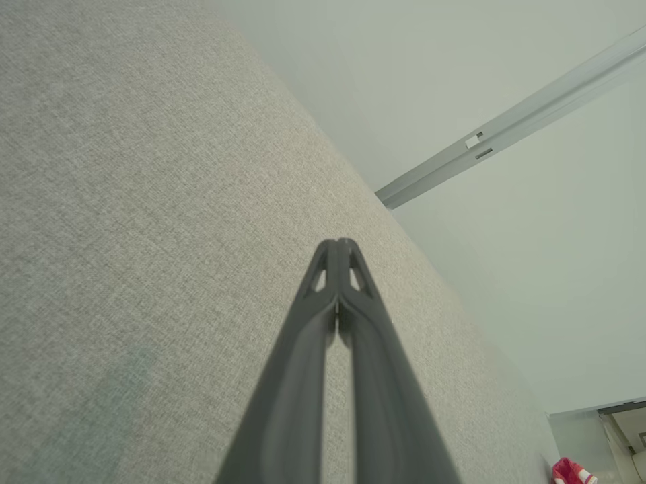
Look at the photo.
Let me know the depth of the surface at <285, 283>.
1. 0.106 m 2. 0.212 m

2

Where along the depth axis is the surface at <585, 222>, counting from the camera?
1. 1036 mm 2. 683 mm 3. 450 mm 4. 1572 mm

2

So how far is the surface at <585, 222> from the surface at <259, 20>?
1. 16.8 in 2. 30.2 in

2

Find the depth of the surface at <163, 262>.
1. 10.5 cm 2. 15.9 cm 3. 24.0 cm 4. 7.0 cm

2

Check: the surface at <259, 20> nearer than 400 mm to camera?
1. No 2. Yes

1

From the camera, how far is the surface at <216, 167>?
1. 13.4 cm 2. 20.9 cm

2

